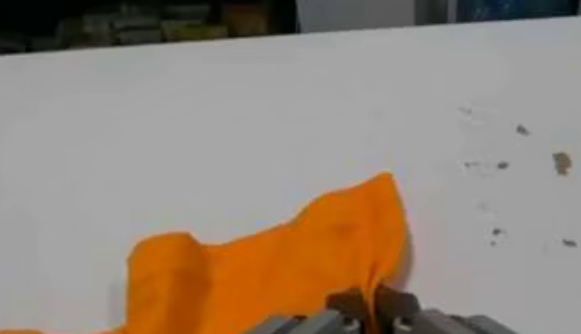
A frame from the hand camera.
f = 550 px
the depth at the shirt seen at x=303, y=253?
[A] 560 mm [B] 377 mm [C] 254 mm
[C] 254 mm
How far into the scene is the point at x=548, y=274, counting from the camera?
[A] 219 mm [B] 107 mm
[A] 219 mm
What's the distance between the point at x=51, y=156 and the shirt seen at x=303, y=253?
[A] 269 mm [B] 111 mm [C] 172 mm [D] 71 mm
[C] 172 mm
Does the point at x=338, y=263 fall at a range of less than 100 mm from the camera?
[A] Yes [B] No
[B] No
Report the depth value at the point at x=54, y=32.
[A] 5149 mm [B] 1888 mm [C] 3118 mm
[B] 1888 mm
